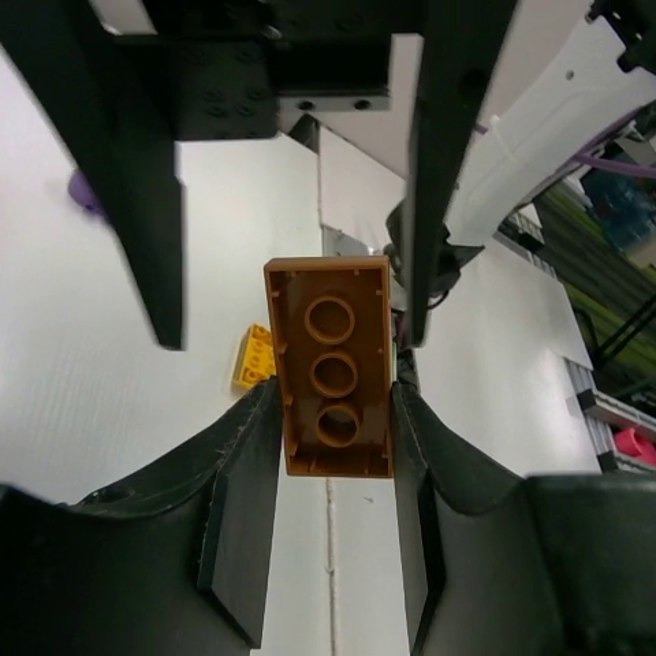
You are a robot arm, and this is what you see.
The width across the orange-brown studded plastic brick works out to 0.030 m.
